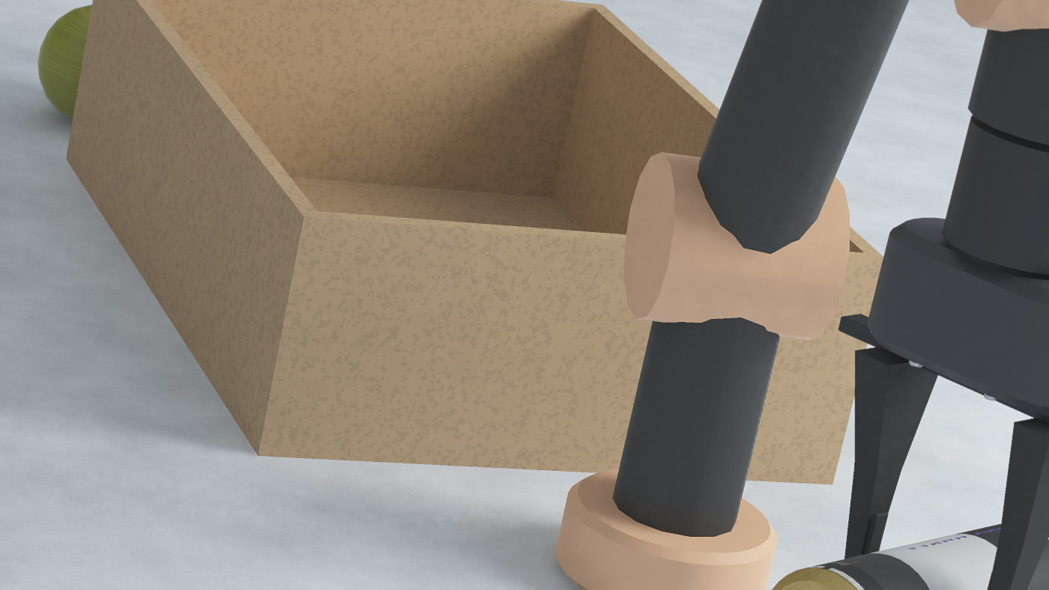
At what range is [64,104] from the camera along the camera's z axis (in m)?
2.160

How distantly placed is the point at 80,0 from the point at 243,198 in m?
0.634

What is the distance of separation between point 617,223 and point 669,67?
97mm

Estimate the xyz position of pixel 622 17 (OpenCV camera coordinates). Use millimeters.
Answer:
(68, -193, 2645)

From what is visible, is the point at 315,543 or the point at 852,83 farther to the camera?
the point at 315,543

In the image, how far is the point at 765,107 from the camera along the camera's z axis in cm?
159.5

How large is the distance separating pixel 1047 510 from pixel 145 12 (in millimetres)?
771

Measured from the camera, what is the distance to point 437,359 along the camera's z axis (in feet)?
5.858

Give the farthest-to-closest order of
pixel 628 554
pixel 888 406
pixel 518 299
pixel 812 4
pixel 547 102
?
1. pixel 547 102
2. pixel 518 299
3. pixel 628 554
4. pixel 812 4
5. pixel 888 406

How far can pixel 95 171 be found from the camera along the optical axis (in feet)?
6.765

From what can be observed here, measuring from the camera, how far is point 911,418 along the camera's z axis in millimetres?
1408

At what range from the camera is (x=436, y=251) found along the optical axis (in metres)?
1.763

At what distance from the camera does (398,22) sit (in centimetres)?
214.5

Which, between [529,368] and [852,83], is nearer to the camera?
[852,83]

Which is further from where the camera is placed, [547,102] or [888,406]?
[547,102]

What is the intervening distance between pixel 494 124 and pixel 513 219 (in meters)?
0.060

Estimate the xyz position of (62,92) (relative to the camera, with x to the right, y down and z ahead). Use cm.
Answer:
(-26.2, -11.5, 215.5)

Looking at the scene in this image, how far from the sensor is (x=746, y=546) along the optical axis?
169.6cm

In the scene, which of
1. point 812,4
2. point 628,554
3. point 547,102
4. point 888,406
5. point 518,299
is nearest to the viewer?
point 888,406

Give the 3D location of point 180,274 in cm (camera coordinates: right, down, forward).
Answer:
(-17.2, -1.0, 190.4)

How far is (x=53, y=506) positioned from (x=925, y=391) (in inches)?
17.59

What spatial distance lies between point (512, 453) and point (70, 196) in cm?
36.6

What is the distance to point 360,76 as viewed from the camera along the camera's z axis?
2.150 metres
